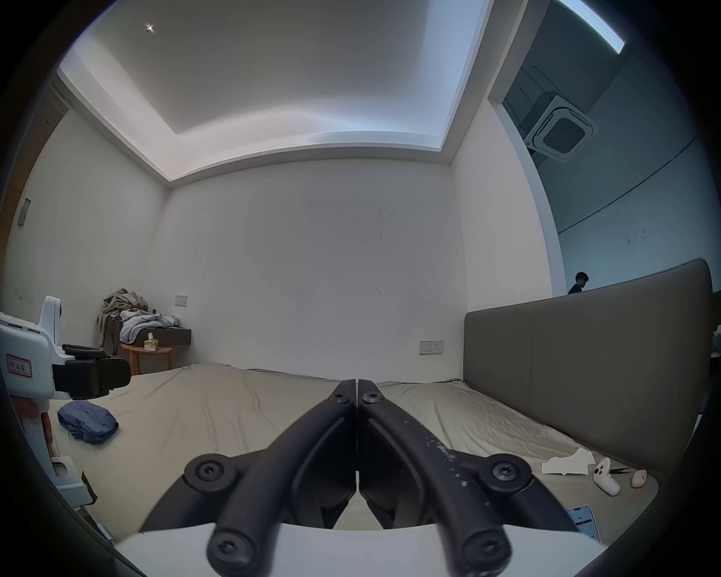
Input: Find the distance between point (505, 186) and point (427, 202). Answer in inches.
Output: That's roughly 29.7 inches.
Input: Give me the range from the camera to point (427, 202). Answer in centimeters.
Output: Point (427, 202) sits about 163.0 centimeters away.
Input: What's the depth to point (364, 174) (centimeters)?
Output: It's roughly 169.3 centimeters from the lens.
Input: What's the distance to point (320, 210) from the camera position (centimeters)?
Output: Close to 164.2 centimeters.
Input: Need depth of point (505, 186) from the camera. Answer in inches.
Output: The camera is 36.9 inches from point (505, 186).
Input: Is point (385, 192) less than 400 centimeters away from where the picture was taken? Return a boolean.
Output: true
